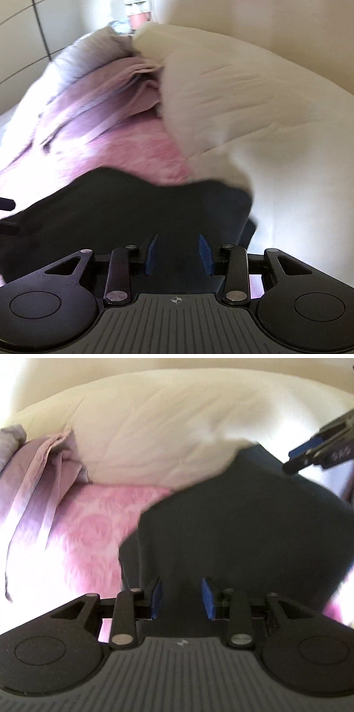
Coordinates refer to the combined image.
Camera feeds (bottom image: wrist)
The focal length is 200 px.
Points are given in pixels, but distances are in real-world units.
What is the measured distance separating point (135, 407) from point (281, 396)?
295 mm

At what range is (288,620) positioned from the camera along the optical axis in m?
0.06

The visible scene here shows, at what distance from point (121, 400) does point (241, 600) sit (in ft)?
1.53

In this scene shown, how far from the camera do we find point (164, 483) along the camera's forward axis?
435 mm

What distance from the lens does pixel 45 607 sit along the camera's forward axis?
40.2 centimetres

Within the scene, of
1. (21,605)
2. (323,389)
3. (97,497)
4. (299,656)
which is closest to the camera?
(299,656)

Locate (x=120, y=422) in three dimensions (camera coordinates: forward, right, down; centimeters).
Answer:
(38.4, -12.5, -24.6)

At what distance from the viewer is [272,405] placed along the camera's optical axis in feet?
0.94

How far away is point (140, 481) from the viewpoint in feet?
1.48

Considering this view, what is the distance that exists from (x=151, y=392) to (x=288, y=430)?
0.29m

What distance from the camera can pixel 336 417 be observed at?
0.25 m

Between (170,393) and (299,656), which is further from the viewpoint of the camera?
(170,393)

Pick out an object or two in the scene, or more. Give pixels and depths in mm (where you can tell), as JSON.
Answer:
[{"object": "pink patterned bedspread", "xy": [90, 532], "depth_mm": 492}, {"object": "dark folded garment", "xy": [241, 526]}, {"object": "large cream pillow", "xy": [159, 428], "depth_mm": 368}]

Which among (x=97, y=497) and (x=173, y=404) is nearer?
(x=173, y=404)

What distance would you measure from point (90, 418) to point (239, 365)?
40.0 cm

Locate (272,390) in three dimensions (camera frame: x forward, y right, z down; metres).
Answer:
(0.278, 0.175, -0.273)

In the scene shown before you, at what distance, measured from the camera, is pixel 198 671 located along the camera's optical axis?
47 millimetres

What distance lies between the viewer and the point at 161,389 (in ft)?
1.14
